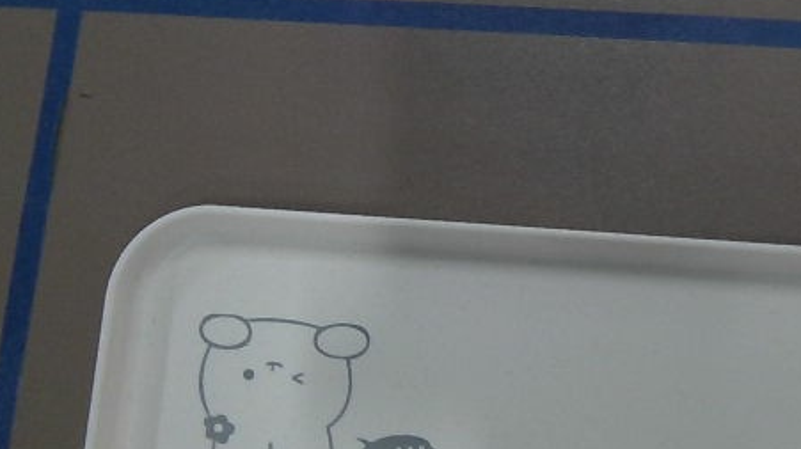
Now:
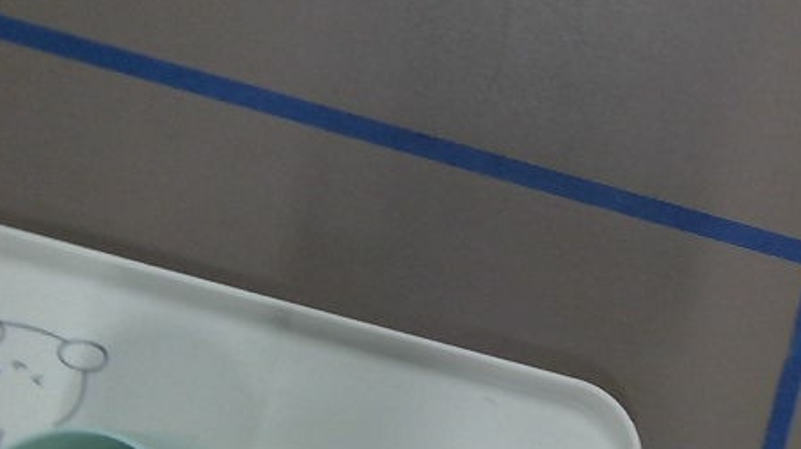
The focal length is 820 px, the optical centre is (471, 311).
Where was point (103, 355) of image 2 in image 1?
[364, 336]
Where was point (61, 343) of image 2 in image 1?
[314, 331]
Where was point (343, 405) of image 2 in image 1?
[650, 342]
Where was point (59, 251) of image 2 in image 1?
[295, 226]
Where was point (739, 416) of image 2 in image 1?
out of view
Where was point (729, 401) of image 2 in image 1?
out of view
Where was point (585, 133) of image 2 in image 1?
out of view
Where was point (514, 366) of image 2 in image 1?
out of view
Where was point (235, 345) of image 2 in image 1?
[509, 296]
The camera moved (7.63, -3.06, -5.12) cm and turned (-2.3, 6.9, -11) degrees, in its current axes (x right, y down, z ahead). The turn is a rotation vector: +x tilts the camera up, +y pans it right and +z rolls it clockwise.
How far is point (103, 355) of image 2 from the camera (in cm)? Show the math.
In image 1: (364, 336)
Lens distortion: small
Without the rotation = (364, 336) rotated by (2.3, -6.9, 11) degrees = (262, 272)
Disparity in x = 262 - 103 = 159 px
Pixels from centre = 262 - 471 = -209 px
Depth = (focal length * move right - pixels from centre * move ahead) / disparity = (820 * 7.63 - (-209) * (-5.12)) / 159 = (6256.6 - 1070.08) / 159 = 5186.52 / 159 = 32.6 cm
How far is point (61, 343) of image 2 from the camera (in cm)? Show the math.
In image 1: (314, 331)
Lens distortion: small
Without the rotation = (314, 331) rotated by (2.3, -6.9, 11) degrees = (211, 257)
Disparity in x = 211 - 61 = 150 px
Pixels from centre = 211 - 471 = -260 px
Depth = (focal length * move right - pixels from centre * move ahead) / disparity = (820 * 7.63 - (-260) * (-5.12)) / 150 = (6256.6 - 1331.2) / 150 = 4925.4 / 150 = 32.8 cm
